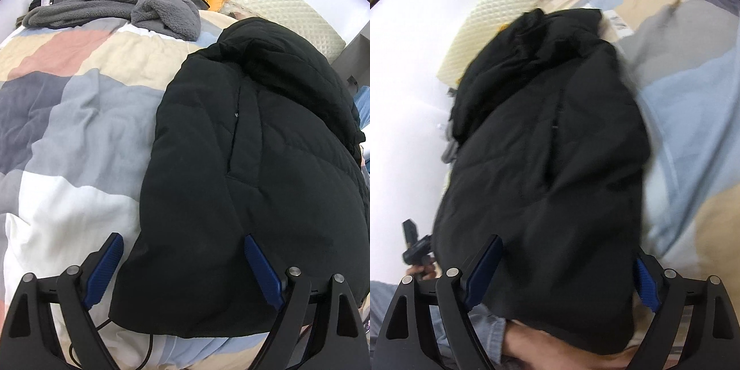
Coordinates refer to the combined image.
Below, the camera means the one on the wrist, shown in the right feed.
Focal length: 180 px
Query: Let me know the depth of the jacket at 548,159. [cm] Roughly is fine. Don't use digits.
Result: thirteen centimetres
Query: How much farther from the camera is pixel 531,210 than pixel 696,259? [cm] Roughly is fine. Don't use digits.
Result: six centimetres
Query: Range to pixel 537,184? [cm] Roughly is fine. Don't use digits.
Result: thirteen centimetres
